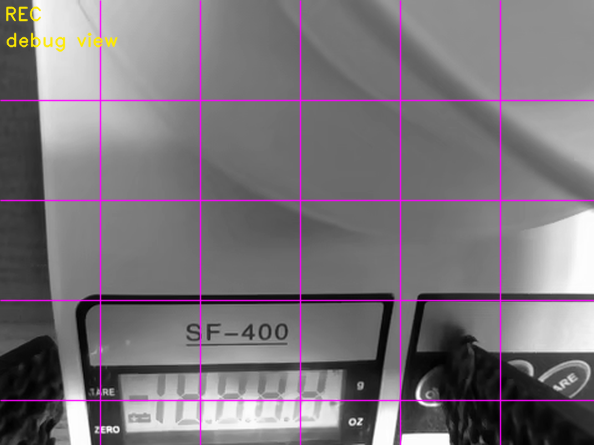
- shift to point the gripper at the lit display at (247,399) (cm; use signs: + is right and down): -0.2, 0.5
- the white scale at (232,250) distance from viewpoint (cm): 8.3
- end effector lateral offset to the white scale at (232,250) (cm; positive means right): -0.5
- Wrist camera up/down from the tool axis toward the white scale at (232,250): up
